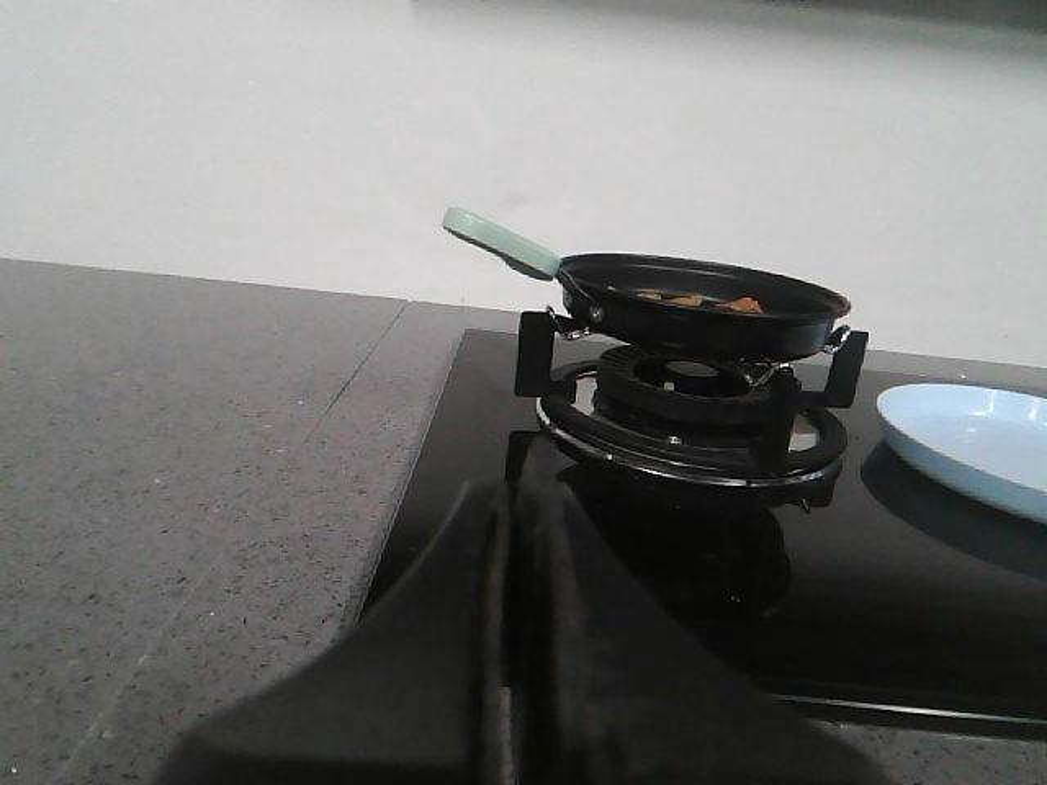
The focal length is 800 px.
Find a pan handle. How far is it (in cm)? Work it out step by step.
Position in the image: (499, 244)
Opposite edges: (443, 216), (557, 273)
Apparent span = sqrt((557 - 443)**2 + (273 - 216)**2) = 127 px
Physical span ~ 6.4 cm
Depth = focal length * physical span / apparent span = 800 * 6.4 / 127 = 40.3 cm
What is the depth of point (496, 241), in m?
0.38
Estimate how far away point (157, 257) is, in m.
0.74
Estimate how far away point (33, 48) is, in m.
0.69
